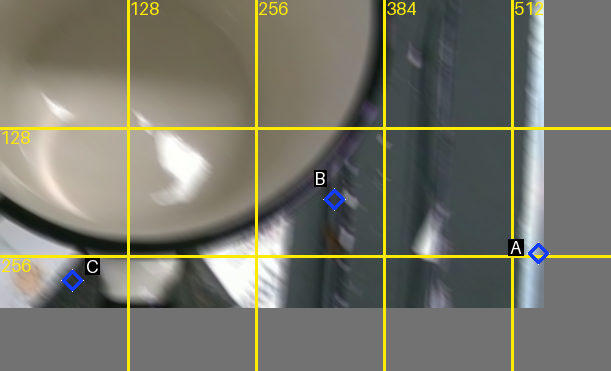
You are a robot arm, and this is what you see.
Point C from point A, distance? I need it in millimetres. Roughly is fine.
Between point C and point A, the distance is 393 mm.

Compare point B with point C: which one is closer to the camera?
Comparing point B with point C, the nearer to the camera is point C.

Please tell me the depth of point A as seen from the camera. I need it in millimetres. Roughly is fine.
The camera is separated from point A by 441 mm.

